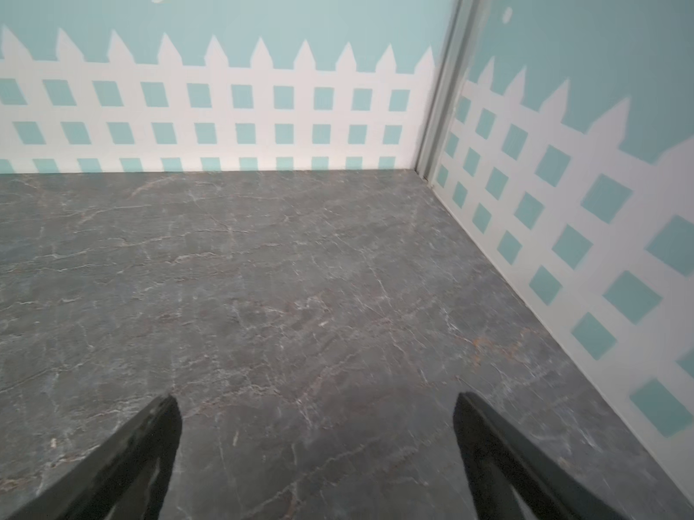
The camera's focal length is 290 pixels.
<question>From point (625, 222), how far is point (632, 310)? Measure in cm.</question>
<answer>approx 6.7 centimeters</answer>
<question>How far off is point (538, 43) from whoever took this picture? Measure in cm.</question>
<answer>It's roughly 32.2 centimeters from the lens.</answer>
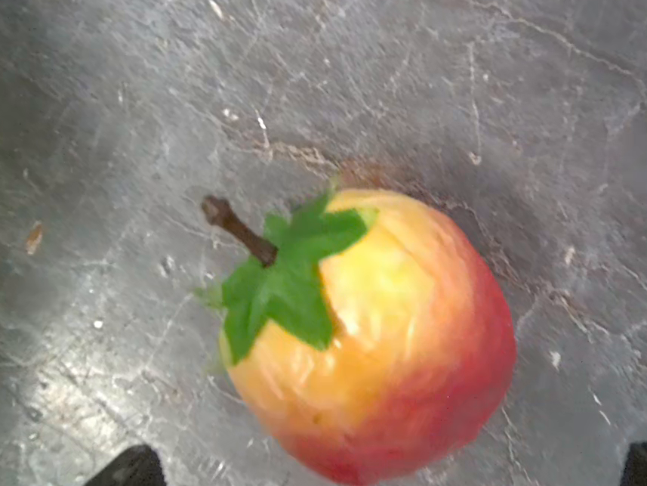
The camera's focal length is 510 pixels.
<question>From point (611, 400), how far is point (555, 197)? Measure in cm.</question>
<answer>approx 6.6 centimeters</answer>
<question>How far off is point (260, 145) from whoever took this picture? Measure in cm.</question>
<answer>It's roughly 13.4 centimeters from the lens.</answer>
